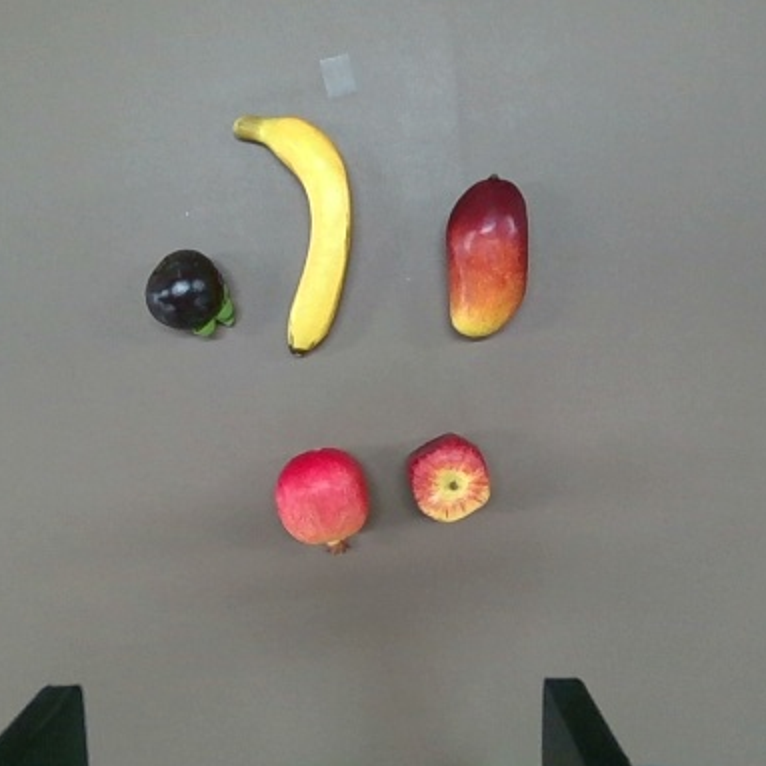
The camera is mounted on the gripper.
- the red fruit at pixel (325, 503) approach depth from the gripper tips: 0.44 m
